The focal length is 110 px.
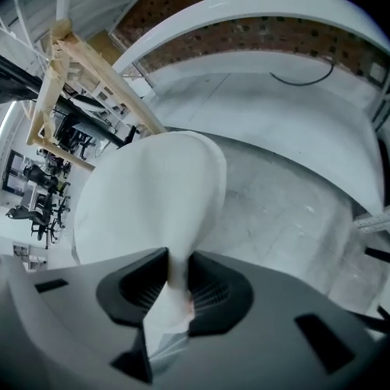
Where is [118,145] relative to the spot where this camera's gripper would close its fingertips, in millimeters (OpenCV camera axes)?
(-508, -409, 557)

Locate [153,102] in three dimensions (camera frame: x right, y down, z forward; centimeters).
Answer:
(-35.5, -83.7, 81.9)

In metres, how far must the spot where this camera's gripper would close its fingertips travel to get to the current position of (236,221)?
0.46

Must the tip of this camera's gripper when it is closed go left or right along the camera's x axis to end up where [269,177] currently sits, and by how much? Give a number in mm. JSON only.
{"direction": "right", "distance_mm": 378}

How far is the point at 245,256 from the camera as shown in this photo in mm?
456

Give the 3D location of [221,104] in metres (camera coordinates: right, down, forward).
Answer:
(0.151, -0.474, 0.517)

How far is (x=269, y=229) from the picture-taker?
45.2cm

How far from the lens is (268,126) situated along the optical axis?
1.323ft

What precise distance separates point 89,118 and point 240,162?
0.90 m

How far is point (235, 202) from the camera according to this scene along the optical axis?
21.16 inches

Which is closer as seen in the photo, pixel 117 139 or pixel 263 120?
pixel 263 120

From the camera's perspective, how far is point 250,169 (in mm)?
555

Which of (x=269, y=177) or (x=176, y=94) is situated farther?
(x=176, y=94)

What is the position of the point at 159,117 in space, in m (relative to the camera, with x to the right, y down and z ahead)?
(-0.233, -0.541, 0.684)

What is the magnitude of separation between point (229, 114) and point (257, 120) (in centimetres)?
13.9

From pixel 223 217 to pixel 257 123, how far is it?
0.44 meters

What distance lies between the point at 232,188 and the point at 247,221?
0.568ft

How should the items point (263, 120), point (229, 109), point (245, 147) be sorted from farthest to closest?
point (245, 147) → point (229, 109) → point (263, 120)

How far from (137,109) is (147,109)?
2.0 centimetres

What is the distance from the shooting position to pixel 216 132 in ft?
1.60

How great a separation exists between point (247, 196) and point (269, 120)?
1.153ft

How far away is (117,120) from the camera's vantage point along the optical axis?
1.60 m

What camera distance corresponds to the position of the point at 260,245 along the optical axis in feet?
1.47

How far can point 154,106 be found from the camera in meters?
0.77

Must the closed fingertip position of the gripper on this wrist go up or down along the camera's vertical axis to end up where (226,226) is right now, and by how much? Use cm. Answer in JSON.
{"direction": "down", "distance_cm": 9.3}

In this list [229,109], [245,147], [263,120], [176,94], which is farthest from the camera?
[176,94]
